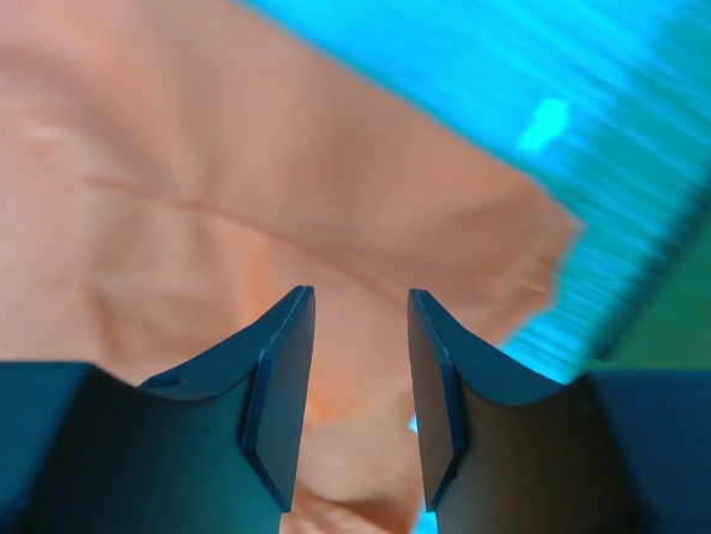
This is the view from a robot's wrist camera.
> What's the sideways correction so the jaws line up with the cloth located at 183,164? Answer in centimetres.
7.7 cm to the left
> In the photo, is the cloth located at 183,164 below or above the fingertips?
above
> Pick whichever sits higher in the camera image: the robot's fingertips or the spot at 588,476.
the robot's fingertips
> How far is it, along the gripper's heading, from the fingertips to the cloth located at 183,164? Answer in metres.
0.075 m
